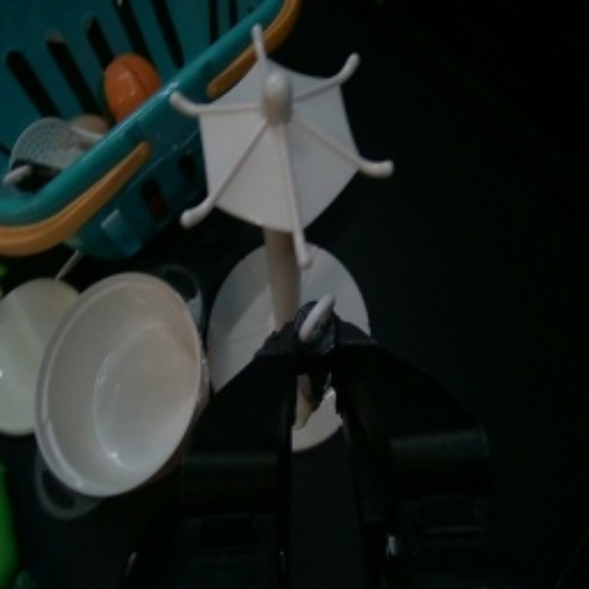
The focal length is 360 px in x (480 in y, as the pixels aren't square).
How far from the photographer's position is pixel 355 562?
0.821 feet

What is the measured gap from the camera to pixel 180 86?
0.759 ft

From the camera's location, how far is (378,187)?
34.1cm

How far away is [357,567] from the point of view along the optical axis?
24.9 cm
